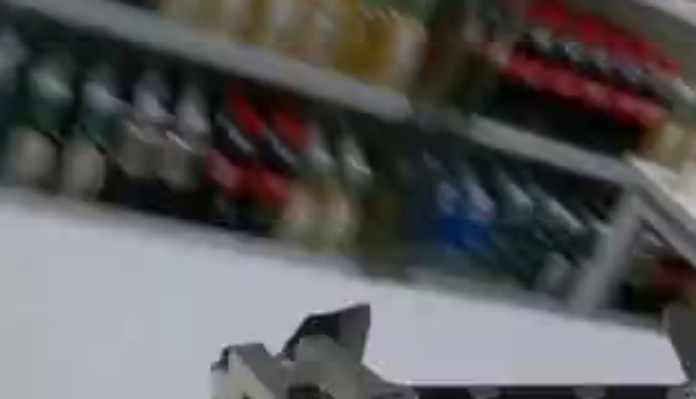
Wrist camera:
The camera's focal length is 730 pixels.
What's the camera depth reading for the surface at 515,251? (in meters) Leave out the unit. 1.49
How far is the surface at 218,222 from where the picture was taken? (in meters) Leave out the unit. 1.35
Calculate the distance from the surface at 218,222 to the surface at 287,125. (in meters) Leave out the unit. 0.21
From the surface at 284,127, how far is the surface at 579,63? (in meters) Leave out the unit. 0.57
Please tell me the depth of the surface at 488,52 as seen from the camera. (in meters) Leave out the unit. 1.16
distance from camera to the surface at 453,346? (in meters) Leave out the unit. 0.51
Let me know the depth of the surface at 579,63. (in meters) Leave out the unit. 1.35
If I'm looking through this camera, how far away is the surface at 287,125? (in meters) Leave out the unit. 1.32
